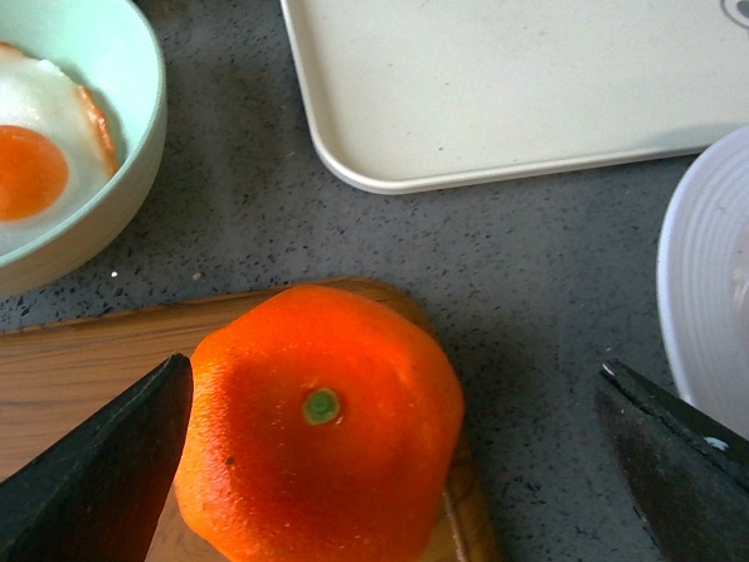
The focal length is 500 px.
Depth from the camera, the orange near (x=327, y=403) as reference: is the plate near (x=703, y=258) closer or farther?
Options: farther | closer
farther

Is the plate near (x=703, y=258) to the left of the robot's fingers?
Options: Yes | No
No

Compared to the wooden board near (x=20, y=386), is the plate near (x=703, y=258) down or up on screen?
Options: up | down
up

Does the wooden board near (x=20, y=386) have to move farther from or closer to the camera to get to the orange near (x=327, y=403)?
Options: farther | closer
closer

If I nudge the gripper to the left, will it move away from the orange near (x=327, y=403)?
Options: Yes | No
No

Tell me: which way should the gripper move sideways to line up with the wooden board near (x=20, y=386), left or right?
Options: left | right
left

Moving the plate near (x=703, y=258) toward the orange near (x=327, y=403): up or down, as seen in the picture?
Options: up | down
down

